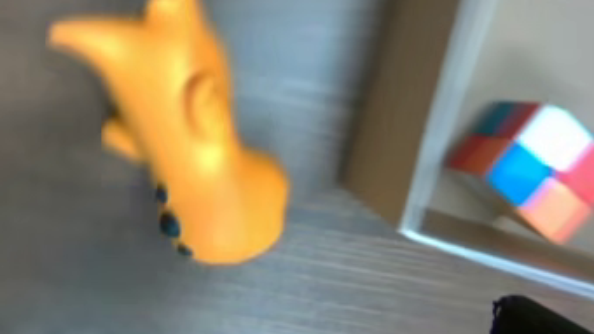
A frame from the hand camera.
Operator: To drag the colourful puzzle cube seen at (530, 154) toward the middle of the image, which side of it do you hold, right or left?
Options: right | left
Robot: left
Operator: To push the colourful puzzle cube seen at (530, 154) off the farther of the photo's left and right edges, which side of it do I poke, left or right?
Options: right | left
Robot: right
